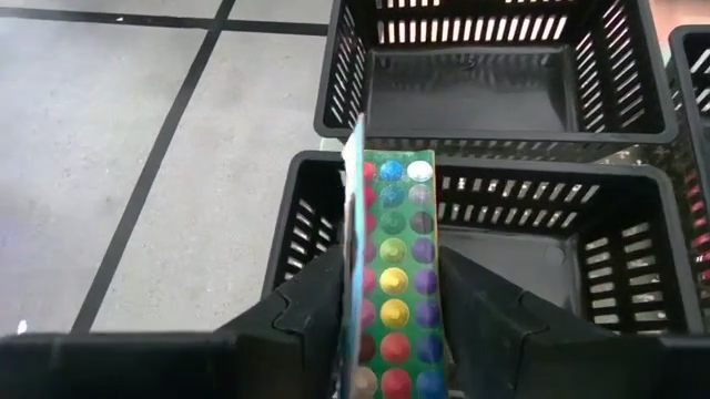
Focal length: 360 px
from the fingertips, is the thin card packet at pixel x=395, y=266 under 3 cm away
Yes.

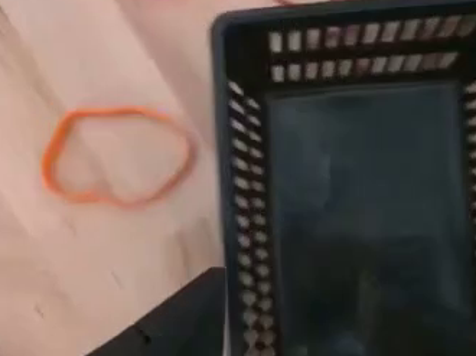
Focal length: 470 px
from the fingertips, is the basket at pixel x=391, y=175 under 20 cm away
Yes.

